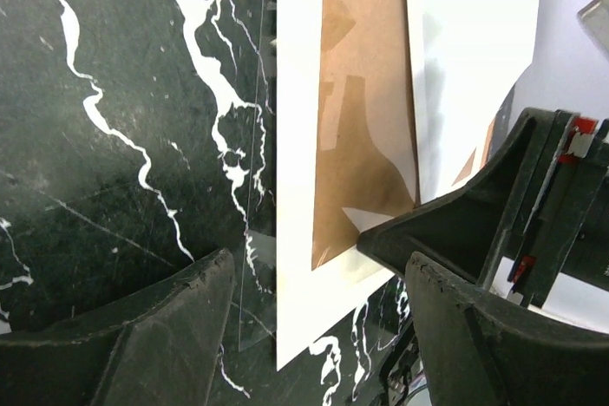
**How far is the white strip @ (x=70, y=23) from my fingertips? Report lengths in cm. Leave out the unit.**
10.5

